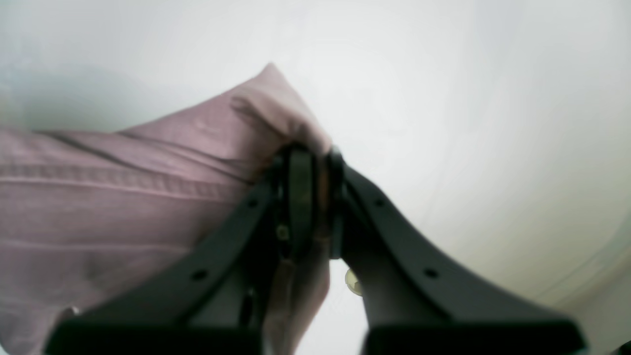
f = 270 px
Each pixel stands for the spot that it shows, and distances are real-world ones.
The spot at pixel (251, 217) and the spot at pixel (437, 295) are 52 mm apart.
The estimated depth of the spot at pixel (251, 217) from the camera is 79 mm.
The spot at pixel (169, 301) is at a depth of 51 mm.
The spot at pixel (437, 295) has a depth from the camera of 52 mm.
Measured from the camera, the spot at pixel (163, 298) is 52 mm away.
